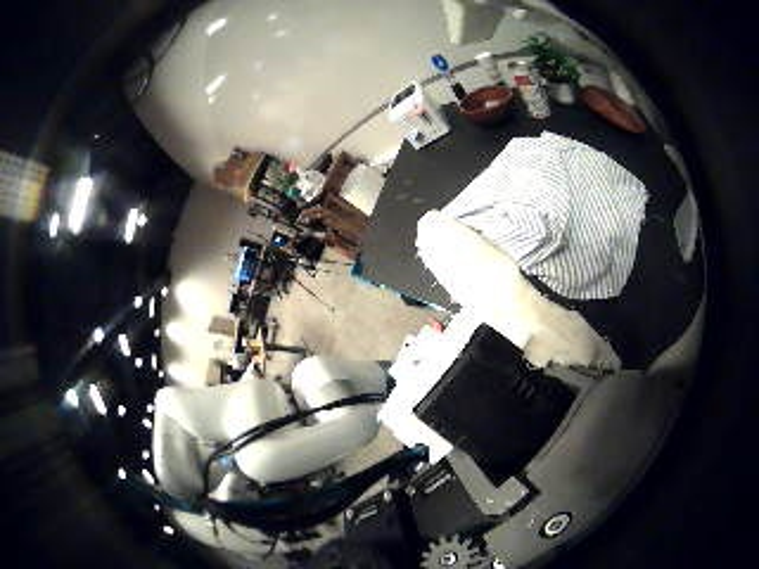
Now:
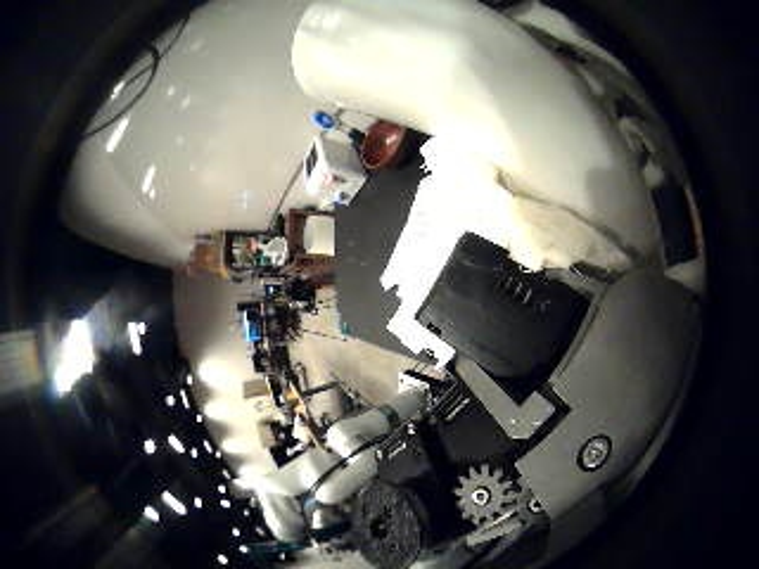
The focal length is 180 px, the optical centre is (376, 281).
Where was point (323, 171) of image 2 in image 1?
[416, 101]
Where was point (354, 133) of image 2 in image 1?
[457, 89]
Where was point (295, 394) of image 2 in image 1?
[259, 343]
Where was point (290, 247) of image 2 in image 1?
[325, 187]
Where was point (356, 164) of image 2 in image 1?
[444, 117]
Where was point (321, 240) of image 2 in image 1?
[361, 190]
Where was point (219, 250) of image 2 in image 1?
[251, 169]
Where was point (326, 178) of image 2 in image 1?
[415, 108]
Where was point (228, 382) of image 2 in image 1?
[199, 310]
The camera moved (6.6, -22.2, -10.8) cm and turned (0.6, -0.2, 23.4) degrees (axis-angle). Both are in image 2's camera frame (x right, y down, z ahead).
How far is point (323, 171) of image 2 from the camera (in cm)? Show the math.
Same point in image 1: (416, 101)
Lens distortion: too large to triangulate
Estimated depth ≈ 53.7 cm
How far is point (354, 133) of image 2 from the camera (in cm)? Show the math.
Same point in image 1: (457, 89)
Lens distortion: too large to triangulate
Estimated depth ≈ 47.4 cm
